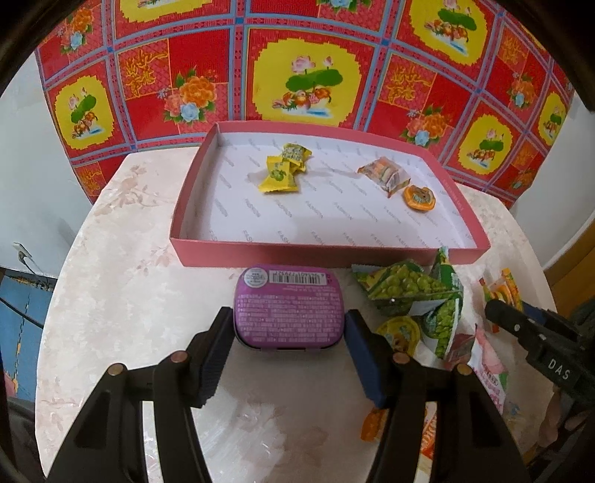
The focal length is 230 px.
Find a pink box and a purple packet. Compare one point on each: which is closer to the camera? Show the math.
Pink box: at (339, 220), depth ≈ 19.1 cm
Purple packet: at (283, 307), depth ≈ 11.0 cm
Compare the depths: 11.0 < 19.1
Closer: purple packet
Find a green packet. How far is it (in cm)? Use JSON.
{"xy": [438, 324], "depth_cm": 11.2}
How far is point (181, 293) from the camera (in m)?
0.140
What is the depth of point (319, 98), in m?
0.208
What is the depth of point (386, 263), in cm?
15.5
